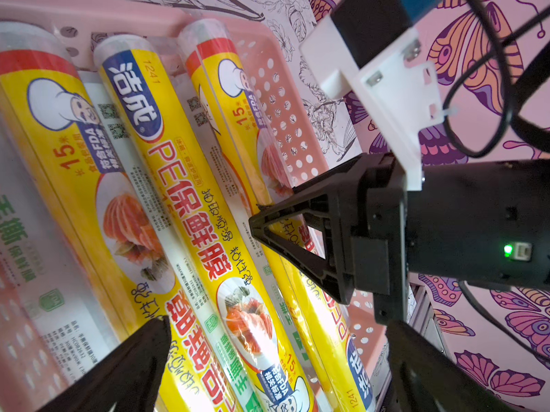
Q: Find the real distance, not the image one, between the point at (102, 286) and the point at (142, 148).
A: about 3.2 in
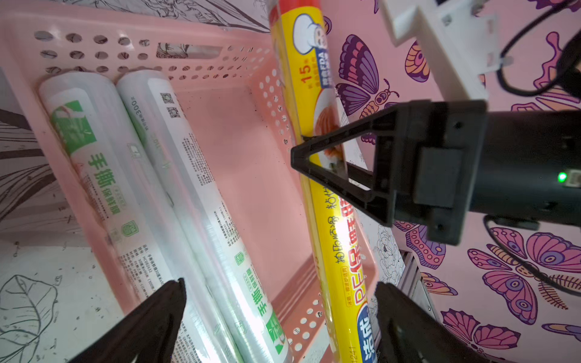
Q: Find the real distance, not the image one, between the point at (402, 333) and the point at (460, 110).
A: about 3.8 in
